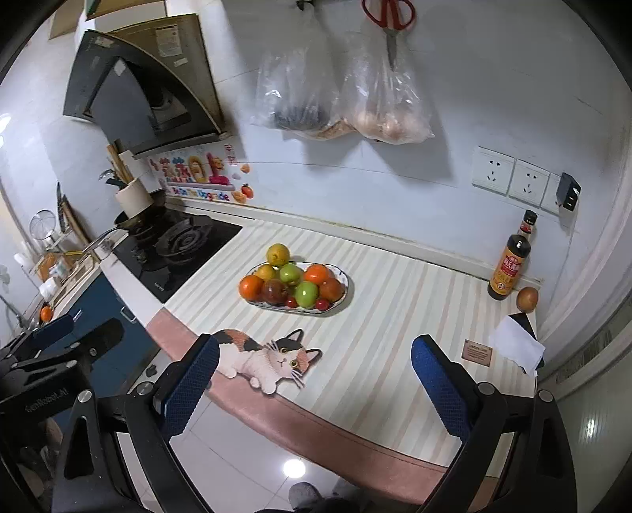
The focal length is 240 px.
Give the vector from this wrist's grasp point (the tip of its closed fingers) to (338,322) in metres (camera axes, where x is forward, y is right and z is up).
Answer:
(0.415, 0.054, -0.086)

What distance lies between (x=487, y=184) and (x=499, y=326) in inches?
12.98

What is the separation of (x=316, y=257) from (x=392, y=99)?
47.6cm

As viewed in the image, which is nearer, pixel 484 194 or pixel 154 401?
pixel 154 401

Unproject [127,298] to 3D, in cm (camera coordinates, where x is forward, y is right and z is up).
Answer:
(69.7, -68.5, -11.0)

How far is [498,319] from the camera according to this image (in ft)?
1.524

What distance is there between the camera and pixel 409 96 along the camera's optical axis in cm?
31.2

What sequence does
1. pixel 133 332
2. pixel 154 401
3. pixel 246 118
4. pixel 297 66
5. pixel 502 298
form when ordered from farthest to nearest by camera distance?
pixel 133 332 → pixel 246 118 → pixel 502 298 → pixel 297 66 → pixel 154 401

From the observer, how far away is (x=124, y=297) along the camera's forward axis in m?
0.704

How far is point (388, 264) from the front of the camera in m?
0.649

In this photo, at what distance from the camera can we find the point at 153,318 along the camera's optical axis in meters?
0.618

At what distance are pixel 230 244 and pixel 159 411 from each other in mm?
808

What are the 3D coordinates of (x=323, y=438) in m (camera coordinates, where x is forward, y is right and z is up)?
(0.364, 0.016, -0.308)

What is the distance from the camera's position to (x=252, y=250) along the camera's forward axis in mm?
775

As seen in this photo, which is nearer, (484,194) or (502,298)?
(484,194)

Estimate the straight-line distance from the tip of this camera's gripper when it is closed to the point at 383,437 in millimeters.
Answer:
367

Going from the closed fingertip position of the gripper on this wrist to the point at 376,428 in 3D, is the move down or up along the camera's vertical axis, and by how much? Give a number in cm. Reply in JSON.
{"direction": "down", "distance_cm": 25.5}

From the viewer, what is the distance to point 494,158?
361mm

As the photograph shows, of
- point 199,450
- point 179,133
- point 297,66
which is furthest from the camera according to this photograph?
point 199,450

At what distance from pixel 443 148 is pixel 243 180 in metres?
0.665

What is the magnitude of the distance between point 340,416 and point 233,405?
0.716 ft

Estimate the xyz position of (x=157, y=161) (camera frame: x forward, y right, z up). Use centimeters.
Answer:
(102.8, -84.5, 57.3)

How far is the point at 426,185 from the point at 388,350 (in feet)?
1.248

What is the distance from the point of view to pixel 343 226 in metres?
0.725

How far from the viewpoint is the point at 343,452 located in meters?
0.340

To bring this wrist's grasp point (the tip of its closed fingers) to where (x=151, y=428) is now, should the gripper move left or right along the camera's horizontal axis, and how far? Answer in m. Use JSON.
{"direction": "left", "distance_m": 0.049}

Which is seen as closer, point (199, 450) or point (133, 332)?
point (199, 450)
